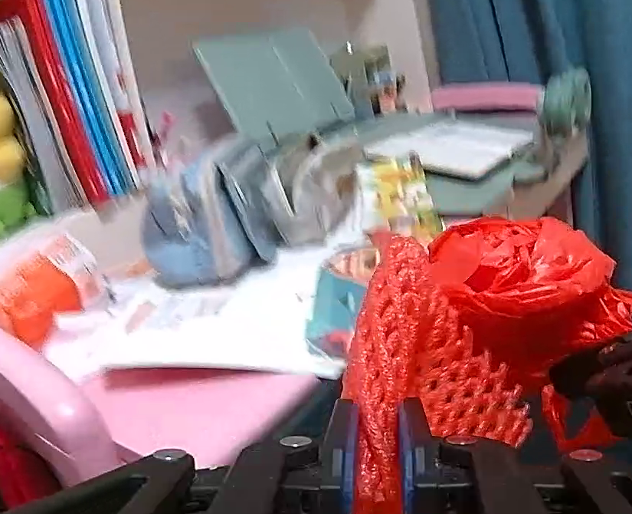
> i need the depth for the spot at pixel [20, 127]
The camera is 0.578 m from the spot at pixel [20, 127].
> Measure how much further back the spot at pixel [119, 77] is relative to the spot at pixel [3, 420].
0.121 m farther.
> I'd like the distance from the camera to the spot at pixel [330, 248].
0.508 m or so.
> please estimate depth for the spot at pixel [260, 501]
It's roughly 0.078 m from the lens.
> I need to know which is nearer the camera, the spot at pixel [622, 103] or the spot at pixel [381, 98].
It looks like the spot at pixel [622, 103] is nearer.
